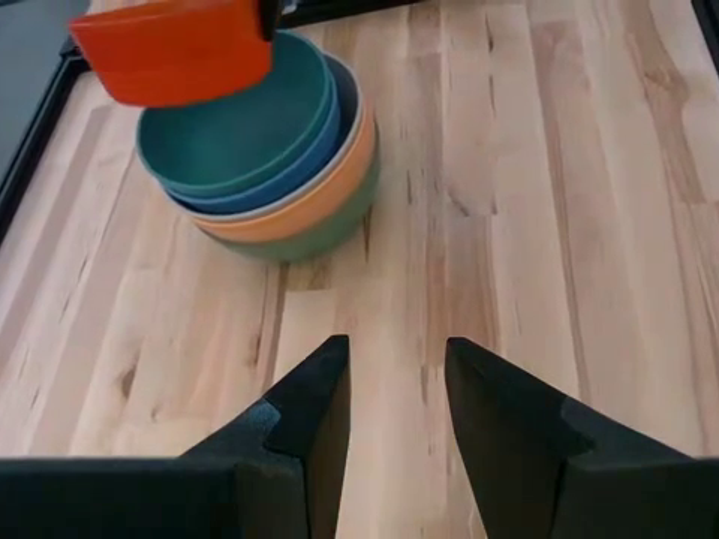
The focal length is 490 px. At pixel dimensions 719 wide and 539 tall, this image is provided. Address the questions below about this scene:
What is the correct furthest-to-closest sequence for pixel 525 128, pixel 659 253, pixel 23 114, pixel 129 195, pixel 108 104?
pixel 23 114
pixel 108 104
pixel 129 195
pixel 525 128
pixel 659 253

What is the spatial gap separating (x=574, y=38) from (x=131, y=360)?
1.665ft

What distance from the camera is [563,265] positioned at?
362 mm

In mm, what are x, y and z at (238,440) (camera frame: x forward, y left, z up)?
(61, 15, -22)

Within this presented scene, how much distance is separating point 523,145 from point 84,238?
1.472 feet

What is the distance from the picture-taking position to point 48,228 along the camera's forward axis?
1.748 feet

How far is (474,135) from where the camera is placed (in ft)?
1.444

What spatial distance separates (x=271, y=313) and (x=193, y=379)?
83 mm

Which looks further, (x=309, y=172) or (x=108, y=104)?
(x=108, y=104)

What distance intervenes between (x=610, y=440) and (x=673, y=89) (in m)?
0.452

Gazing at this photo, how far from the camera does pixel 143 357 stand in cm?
42.2

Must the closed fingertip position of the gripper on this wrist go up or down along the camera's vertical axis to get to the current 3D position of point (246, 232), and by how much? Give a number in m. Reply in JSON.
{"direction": "up", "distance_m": 0.046}

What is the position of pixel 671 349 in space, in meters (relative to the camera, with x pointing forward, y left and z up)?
(0.316, -0.205, -0.053)

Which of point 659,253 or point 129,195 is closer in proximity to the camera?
point 659,253

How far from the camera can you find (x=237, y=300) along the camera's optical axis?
42.4 centimetres

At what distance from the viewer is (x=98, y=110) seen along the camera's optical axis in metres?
0.615

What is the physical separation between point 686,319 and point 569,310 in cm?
7.3

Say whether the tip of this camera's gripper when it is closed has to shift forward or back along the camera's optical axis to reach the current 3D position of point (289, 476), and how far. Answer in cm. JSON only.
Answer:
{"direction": "back", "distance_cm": 5.9}

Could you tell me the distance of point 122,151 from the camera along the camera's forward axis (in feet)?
1.839

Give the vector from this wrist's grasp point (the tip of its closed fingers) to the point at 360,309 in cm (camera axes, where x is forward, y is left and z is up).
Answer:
(28.0, 0.9, -1.2)

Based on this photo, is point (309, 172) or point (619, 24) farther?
point (619, 24)

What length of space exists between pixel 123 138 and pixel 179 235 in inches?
7.32

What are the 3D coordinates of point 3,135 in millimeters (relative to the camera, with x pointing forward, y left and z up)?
(2312, 1716, 646)

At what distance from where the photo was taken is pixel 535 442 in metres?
0.065

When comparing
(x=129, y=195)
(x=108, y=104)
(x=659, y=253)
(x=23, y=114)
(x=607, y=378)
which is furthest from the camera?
(x=23, y=114)

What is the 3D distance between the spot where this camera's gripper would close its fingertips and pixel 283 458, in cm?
5.7

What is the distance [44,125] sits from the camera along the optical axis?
2.016 ft
